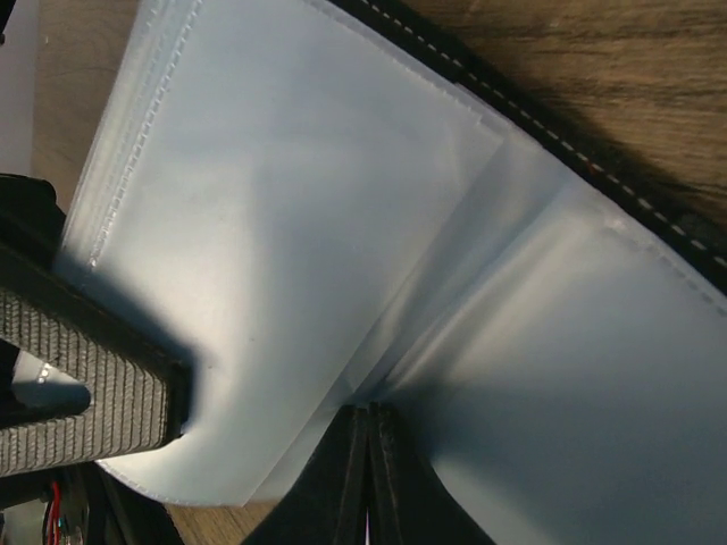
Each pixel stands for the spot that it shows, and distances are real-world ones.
what is distance between point column 233, row 295 and point column 556, row 433
No need to be exact. Answer: about 64 mm
How far is point column 197, row 369 away from point column 473, row 154? No need to be exact. Answer: about 70 mm
quick q: point column 301, row 279 under 200 mm from the cam? Answer yes or no. Answer: yes
